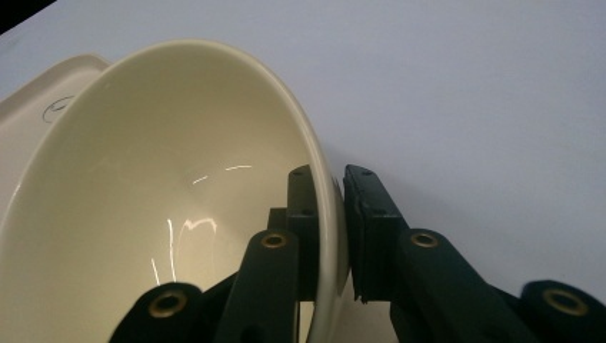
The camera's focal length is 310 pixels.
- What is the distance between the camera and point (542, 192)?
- I'd estimate 141 millimetres.
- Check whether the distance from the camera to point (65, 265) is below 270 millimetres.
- yes
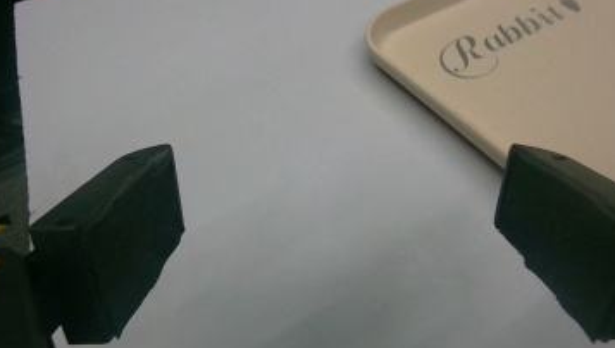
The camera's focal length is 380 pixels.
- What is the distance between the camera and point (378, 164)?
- I'd estimate 165 millimetres.
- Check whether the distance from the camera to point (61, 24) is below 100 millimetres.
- no
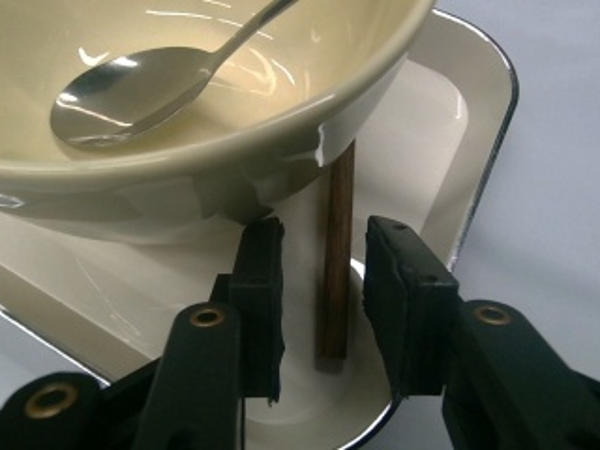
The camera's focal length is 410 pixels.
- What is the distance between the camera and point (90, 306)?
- I'd estimate 108 millimetres.
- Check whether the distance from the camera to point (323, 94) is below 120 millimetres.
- yes
